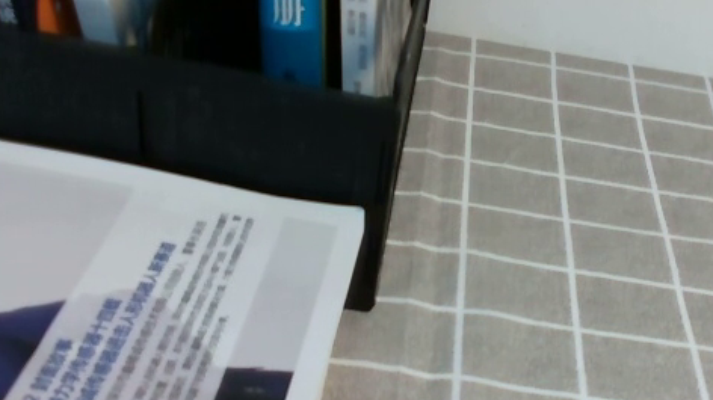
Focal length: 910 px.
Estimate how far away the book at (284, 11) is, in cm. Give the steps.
Real size ≈ 2.3 cm
Endpoints: (260, 11), (324, 11)
Size in pixels = 324 - 260 = 64 px
Depth = focal length · real size / size in pixels = 910 · 2.3 / 64 = 32.7 cm
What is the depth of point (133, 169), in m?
0.32
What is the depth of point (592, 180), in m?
0.47
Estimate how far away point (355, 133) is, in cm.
31.2
